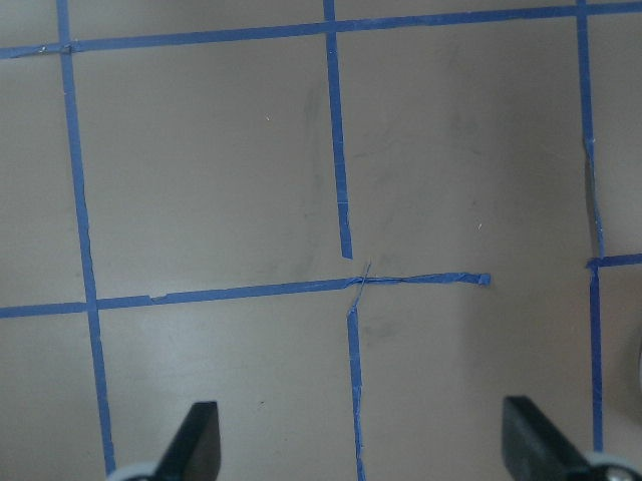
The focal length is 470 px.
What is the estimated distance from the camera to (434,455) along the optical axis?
0.459 metres

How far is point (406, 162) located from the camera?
437 mm

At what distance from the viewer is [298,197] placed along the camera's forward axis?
436 mm

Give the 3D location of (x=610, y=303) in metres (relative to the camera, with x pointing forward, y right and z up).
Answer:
(0.453, 0.281, -0.059)

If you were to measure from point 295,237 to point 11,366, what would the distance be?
29.6 cm

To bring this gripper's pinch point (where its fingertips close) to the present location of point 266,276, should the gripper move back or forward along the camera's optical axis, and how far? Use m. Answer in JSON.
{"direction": "forward", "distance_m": 0.281}

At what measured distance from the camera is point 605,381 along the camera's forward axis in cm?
45.9

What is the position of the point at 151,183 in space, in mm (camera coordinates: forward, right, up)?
(431, -158, 54)

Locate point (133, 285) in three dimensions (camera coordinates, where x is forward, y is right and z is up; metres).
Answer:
(0.438, -0.177, -0.040)

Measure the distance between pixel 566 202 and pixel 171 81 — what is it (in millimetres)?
387

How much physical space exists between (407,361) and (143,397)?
25.6 cm

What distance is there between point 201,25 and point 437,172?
256 millimetres

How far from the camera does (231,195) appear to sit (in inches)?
17.10

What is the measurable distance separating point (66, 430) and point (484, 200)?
17.95 inches

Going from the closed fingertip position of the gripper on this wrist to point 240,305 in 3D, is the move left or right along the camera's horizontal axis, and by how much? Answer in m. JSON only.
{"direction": "left", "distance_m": 0.090}

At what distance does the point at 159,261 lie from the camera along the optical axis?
43.7cm

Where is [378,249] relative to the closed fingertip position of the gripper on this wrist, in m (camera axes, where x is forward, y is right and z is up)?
(0.282, 0.041, 0.051)

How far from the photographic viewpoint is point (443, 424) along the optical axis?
1.499 ft

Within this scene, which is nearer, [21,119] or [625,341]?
[21,119]

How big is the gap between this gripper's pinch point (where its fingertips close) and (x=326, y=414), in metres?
0.312

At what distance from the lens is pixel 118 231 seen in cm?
43.4

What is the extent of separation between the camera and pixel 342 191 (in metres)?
0.437

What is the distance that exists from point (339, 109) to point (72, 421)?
1.282 ft
